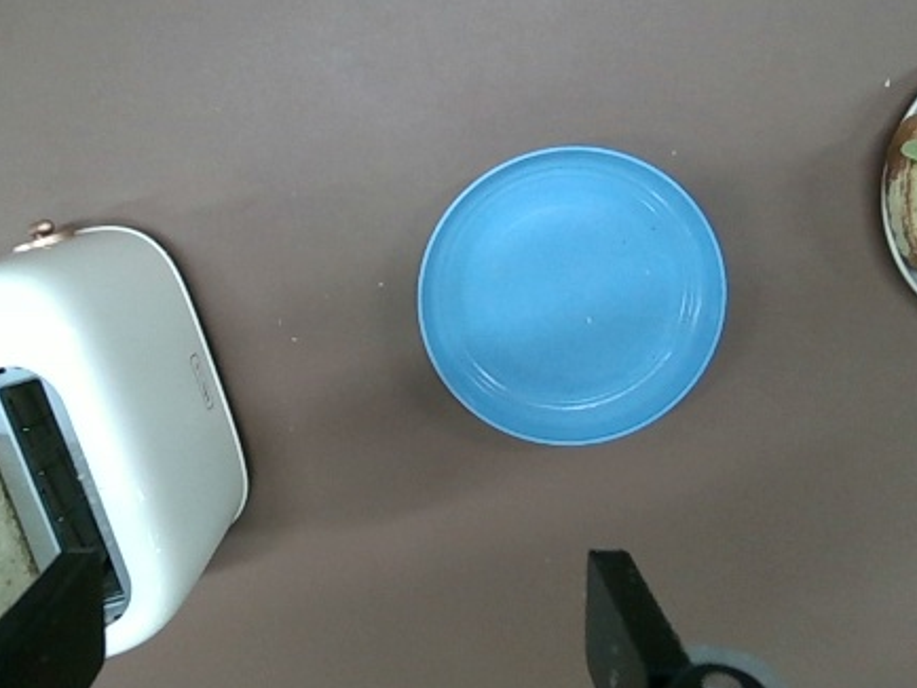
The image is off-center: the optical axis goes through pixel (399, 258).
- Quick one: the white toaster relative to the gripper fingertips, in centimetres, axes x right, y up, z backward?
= [-16.2, 1.8, -25.2]
